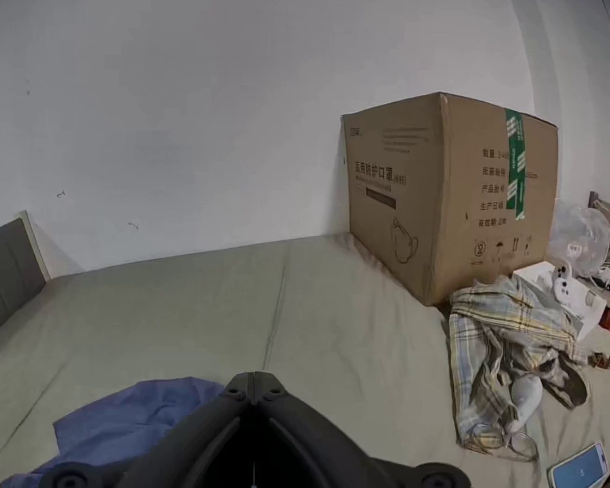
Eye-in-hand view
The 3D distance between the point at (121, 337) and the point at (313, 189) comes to 890 mm.
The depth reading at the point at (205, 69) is 846 mm.
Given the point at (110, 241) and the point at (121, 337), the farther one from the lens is the point at (110, 241).
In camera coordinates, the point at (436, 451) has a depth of 285 mm.
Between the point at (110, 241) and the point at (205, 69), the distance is 842 mm.
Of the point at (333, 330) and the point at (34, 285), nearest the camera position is the point at (333, 330).
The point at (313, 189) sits 1110 mm from the camera.
